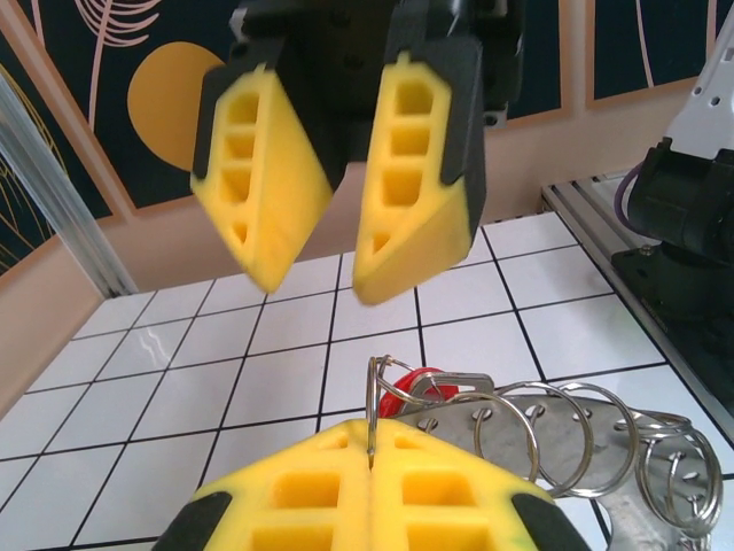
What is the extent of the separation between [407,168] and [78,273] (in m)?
0.784

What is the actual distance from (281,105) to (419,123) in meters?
0.046

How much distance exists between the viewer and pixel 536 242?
561 millimetres

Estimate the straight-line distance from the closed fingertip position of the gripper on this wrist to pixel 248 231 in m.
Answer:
0.067

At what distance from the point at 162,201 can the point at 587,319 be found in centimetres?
62.8

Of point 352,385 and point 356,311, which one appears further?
point 356,311

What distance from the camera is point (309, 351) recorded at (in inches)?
19.40

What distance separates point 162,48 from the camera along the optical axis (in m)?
0.600

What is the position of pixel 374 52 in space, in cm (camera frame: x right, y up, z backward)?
(0.3, 7.2, -14.4)

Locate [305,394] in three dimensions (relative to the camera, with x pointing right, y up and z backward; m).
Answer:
(-0.057, -0.113, -0.441)

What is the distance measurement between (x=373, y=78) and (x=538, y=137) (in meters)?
0.561

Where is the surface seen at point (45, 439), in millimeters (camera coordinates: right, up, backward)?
(-340, -171, -478)

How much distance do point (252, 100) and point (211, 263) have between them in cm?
67.5

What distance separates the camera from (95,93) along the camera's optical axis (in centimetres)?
63.3

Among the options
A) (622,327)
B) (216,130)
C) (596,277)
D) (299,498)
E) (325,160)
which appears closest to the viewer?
(299,498)

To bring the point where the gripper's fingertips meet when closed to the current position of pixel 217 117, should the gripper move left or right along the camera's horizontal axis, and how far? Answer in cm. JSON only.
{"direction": "left", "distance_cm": 4.6}

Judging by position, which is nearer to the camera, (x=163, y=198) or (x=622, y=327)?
(x=622, y=327)

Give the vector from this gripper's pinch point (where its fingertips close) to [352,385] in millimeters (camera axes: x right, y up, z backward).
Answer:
(-13, -68, -342)

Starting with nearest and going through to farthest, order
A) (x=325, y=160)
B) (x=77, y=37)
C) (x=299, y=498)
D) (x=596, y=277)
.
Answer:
1. (x=299, y=498)
2. (x=325, y=160)
3. (x=596, y=277)
4. (x=77, y=37)

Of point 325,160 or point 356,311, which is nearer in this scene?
point 325,160

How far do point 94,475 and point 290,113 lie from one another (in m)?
0.428

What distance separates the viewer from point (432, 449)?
0.078m

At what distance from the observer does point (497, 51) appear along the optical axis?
5.64 inches

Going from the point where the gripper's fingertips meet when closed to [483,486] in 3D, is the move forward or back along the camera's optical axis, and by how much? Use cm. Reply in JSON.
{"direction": "back", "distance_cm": 2.8}

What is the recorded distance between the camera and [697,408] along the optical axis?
330 mm

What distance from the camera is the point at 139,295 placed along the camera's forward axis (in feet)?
2.320

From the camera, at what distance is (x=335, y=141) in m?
0.178
